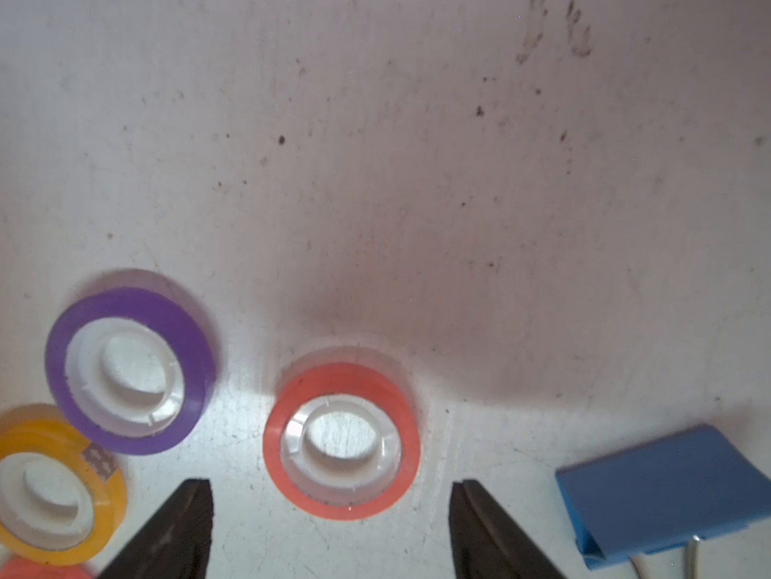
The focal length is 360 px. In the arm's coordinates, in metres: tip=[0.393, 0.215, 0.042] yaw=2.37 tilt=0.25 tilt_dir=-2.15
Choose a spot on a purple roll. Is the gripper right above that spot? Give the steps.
Purple roll: at (130, 305)
Going straight down, the gripper lands at: (348, 433)
Offset right in the picture: about -0.068 m
Offset up in the picture: about 0.044 m
Picture right, in the arm's axes = (cos(yaw), sin(yaw)) = (cos(2.37), sin(2.37)) = (-0.717, 0.697)
Picture up, in the arm's axes = (-sin(yaw), cos(yaw)) = (-0.697, -0.717)
Move = offset right * picture right + offset up * picture up = -0.068 * (-0.717, 0.697) + 0.044 * (-0.697, -0.717) = (0.018, -0.079) m
Target = tip + move = (0.393, 0.215) + (0.018, -0.079) = (0.411, 0.136) m
Length of the move = sqrt(0.018^2 + (-0.079)^2) = 0.081 m
Lined up (within 0.02 m)? 0.081 >= 0.02, so no
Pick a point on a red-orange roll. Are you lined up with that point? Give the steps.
Red-orange roll: at (341, 378)
Going straight down, the gripper lands at: (348, 433)
Offset right in the picture: about -0.002 m
Offset up in the picture: about 0.022 m
Picture right, in the arm's axes = (cos(yaw), sin(yaw)) = (cos(2.37), sin(2.37)) = (-0.717, 0.697)
Picture up, in the arm's axes = (-sin(yaw), cos(yaw)) = (-0.697, -0.717)
Move = offset right * picture right + offset up * picture up = -0.002 * (-0.717, 0.697) + 0.022 * (-0.697, -0.717) = (-0.014, -0.017) m
Target = tip + move = (0.393, 0.215) + (-0.014, -0.017) = (0.379, 0.198) m
Length of the move = sqrt((-0.014)^2 + (-0.017)^2) = 0.022 m
Lined up (within 0.02 m)? 0.022 >= 0.02, so no
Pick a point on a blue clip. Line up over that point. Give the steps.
Blue clip: at (672, 488)
Going straight down, the gripper lands at: (348, 433)
Offset right in the picture: about 0.100 m
Offset up in the picture: about -0.006 m
Picture right, in the arm's axes = (cos(yaw), sin(yaw)) = (cos(2.37), sin(2.37)) = (-0.717, 0.697)
Picture up, in the arm's axes = (-sin(yaw), cos(yaw)) = (-0.697, -0.717)
Move = offset right * picture right + offset up * picture up = 0.100 * (-0.717, 0.697) + (-0.006) * (-0.697, -0.717) = (-0.068, 0.074) m
Target = tip + move = (0.393, 0.215) + (-0.068, 0.074) = (0.325, 0.289) m
Length of the move = sqrt((-0.068)^2 + 0.074^2) = 0.100 m
Lined up before the move (within 0.02 m)? 0.100 >= 0.02, so no
